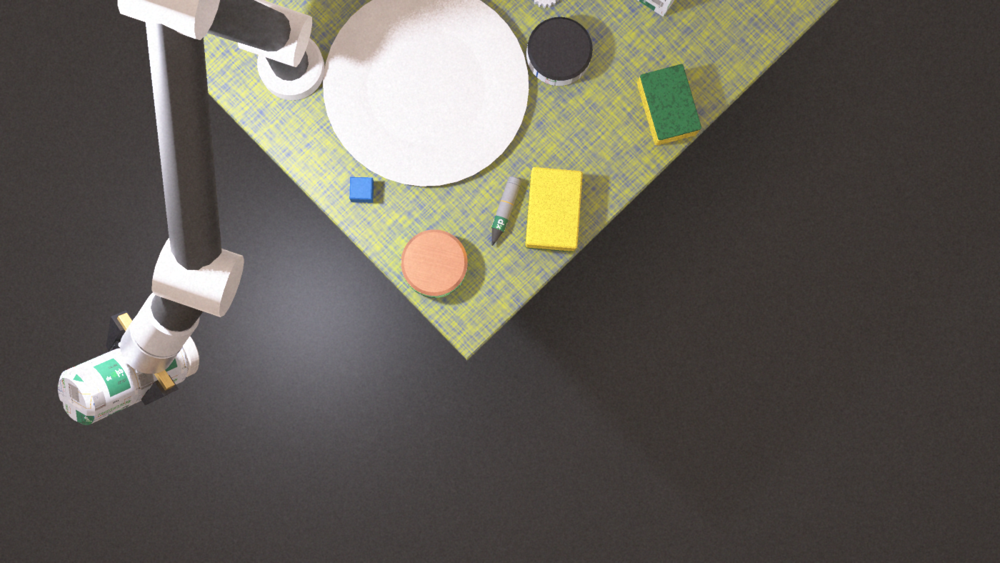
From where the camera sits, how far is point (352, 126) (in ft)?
5.696

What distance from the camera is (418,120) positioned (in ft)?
5.732

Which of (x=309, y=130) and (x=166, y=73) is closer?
(x=166, y=73)

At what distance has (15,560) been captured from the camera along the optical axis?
2282mm

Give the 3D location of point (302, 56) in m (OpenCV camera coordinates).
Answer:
(-0.239, -0.272, 1.614)

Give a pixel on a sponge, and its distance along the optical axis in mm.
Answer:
[553, 209], 1704 mm

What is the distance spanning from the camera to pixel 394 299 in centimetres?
234.9

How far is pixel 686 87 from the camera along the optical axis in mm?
1727

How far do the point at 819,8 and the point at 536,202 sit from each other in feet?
1.537

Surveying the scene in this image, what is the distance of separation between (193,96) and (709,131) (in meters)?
1.373

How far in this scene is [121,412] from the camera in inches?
91.12

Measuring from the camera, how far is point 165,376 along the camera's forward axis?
1.414m

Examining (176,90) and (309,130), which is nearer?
(176,90)

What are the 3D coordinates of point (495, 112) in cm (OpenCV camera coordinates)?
(-0.6, -22.1, 174.5)

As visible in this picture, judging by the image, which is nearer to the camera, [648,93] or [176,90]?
[176,90]

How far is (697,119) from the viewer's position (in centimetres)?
172.3

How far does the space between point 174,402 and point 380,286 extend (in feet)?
1.339

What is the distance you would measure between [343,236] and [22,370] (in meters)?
0.600
